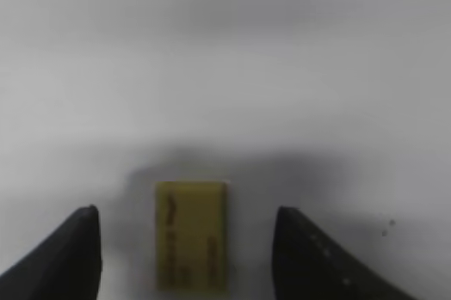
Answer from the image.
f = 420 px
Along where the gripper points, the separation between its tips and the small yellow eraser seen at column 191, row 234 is 0.8 centimetres.
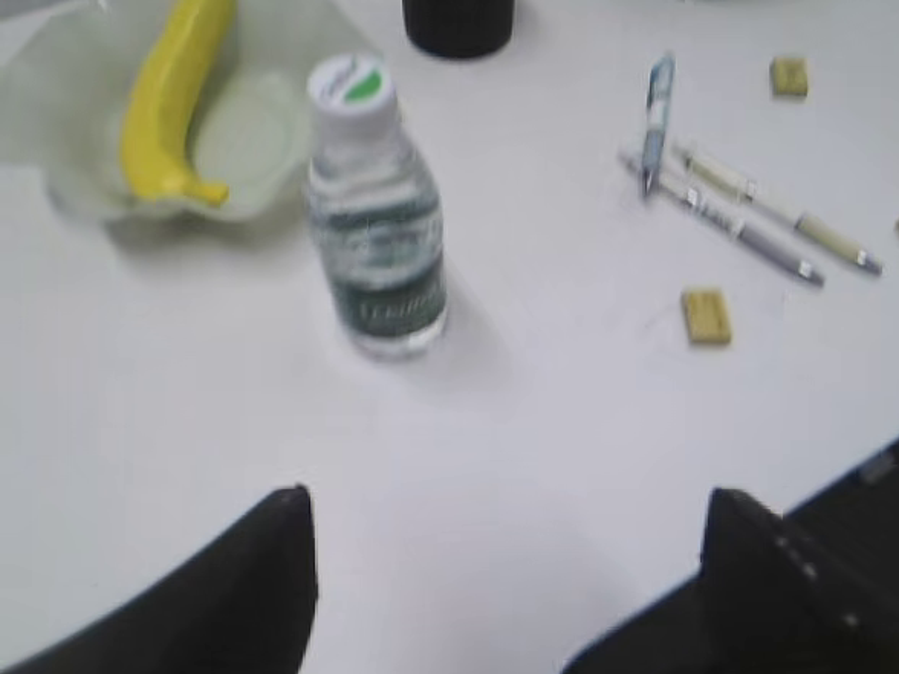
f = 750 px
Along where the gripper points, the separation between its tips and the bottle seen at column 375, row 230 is 19.8 centimetres.
